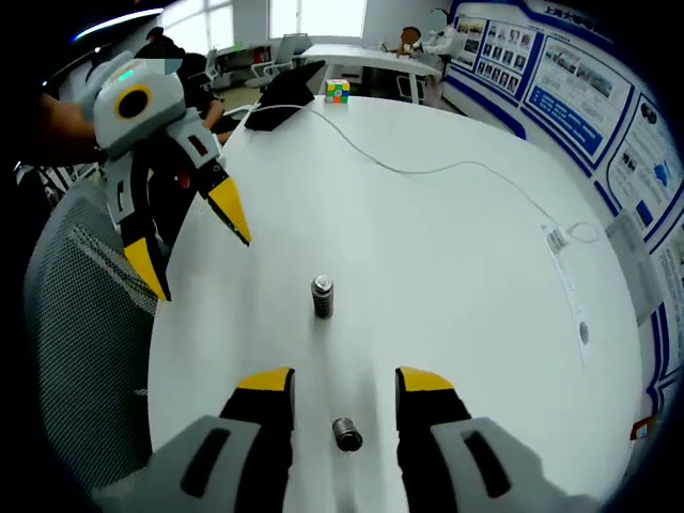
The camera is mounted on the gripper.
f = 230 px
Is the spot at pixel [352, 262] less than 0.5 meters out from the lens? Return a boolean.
true
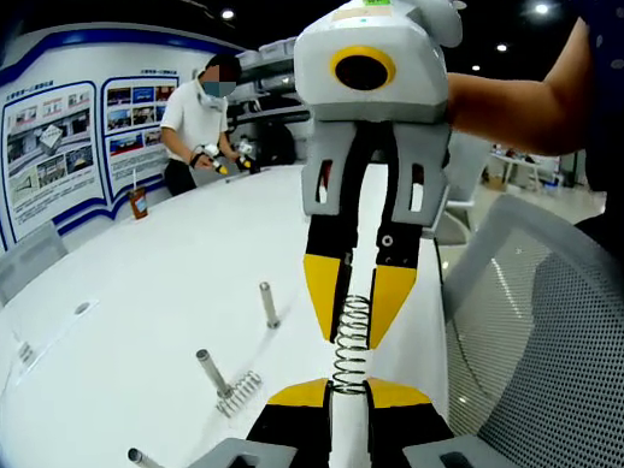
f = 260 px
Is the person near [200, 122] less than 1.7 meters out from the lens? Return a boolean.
true
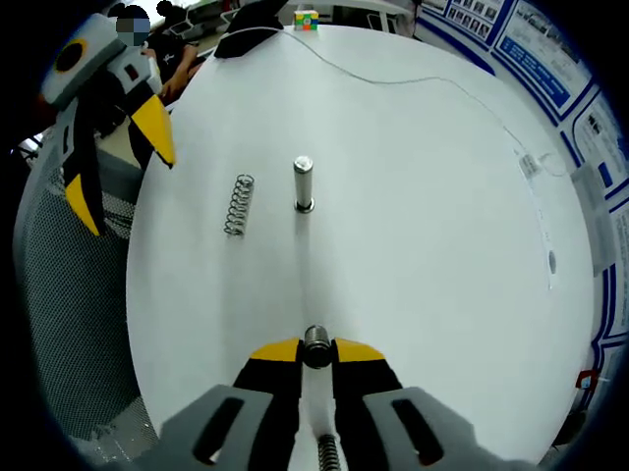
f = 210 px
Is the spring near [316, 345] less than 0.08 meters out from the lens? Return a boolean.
false
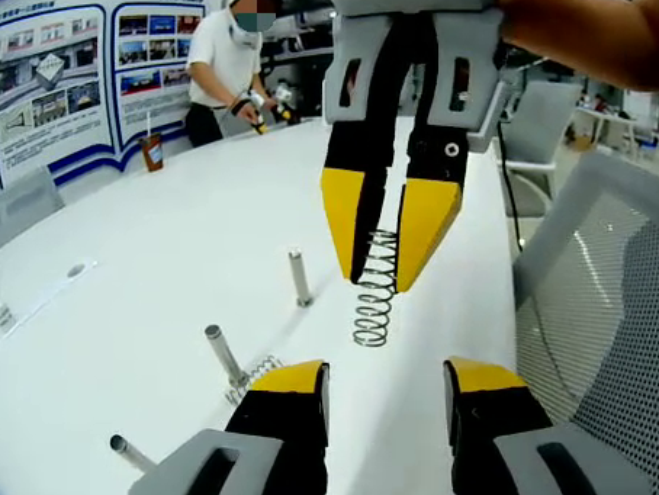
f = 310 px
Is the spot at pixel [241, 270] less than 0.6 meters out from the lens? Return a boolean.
true
